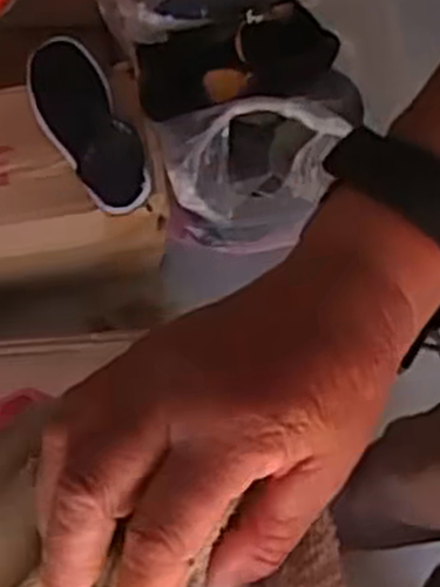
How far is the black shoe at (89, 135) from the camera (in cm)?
111.2
